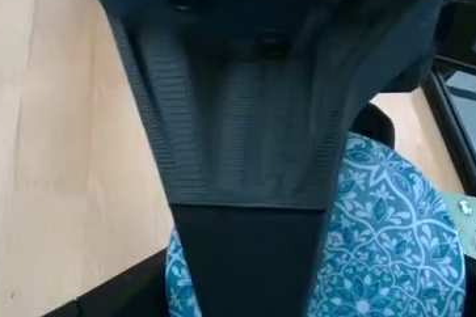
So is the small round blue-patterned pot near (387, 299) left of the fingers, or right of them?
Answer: right
